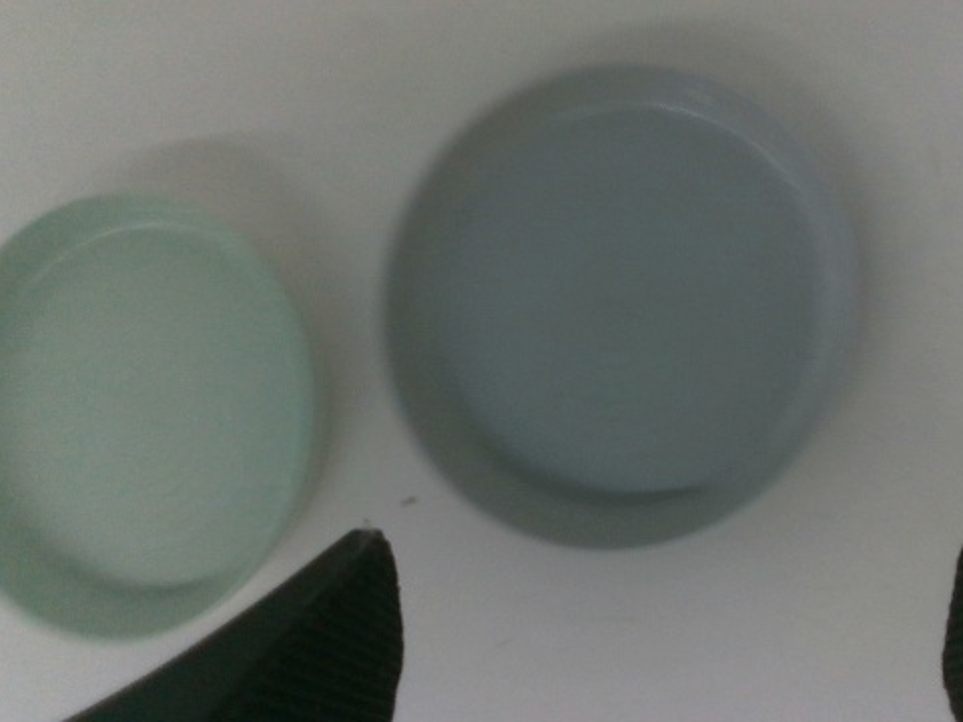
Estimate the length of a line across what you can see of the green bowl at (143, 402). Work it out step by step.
Physical size ≈ 19.0 cm
Edge pixels: (154, 197), (154, 632)
Apparent size = 632 - 197 = 435 px
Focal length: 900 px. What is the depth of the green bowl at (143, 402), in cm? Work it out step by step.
Distance = focal length * physical size / apparent size = 900 * 19.0 / 435 = 39.3 cm
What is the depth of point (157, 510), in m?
0.40
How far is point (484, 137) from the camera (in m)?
0.36
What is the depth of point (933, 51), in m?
0.34
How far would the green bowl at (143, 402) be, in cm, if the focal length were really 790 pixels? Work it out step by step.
Distance = focal length * physical size / apparent size = 790 * 19.0 / 435 = 34.5 cm
